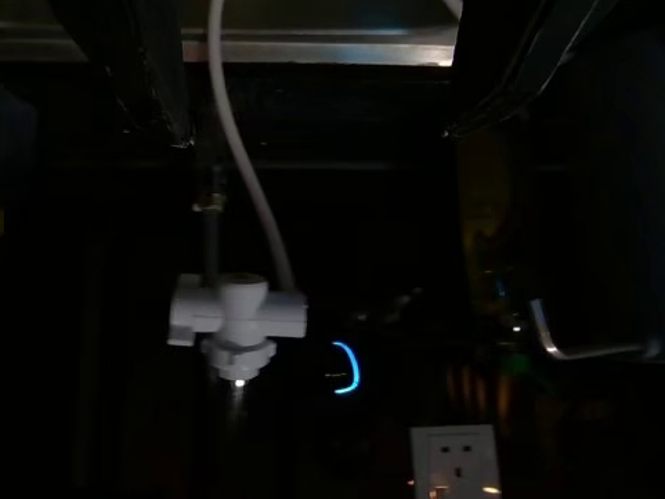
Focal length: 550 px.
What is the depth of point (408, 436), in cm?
53.2
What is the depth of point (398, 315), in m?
0.552
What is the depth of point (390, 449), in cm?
52.9
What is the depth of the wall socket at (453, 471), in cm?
53.7
